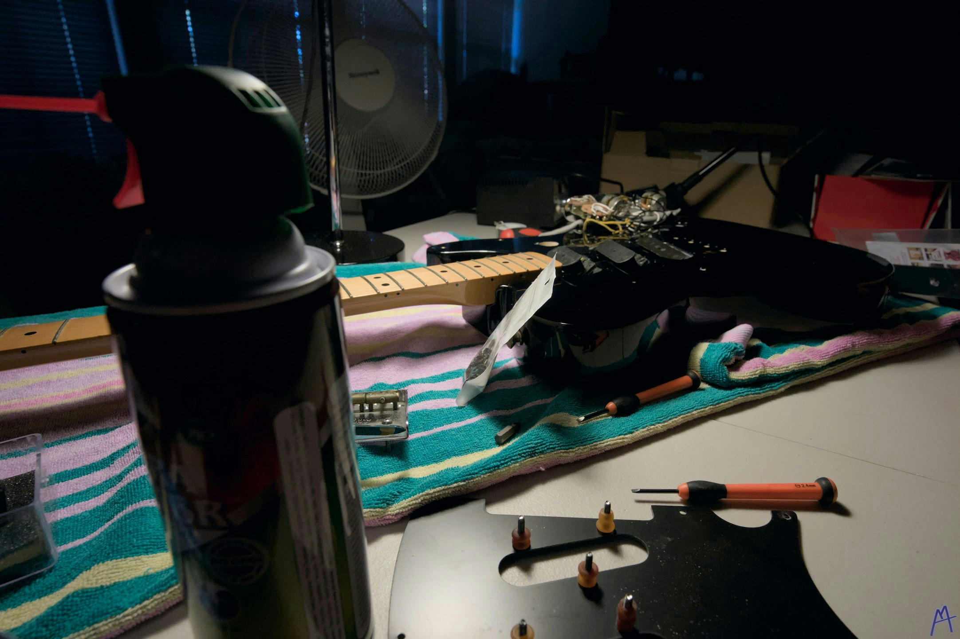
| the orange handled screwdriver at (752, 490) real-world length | 12.2 cm |
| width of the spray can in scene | 7.6 cm |
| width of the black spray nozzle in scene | 5.4 cm |
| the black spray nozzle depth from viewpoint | 19.6 cm |
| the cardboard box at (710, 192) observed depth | 92.6 cm |
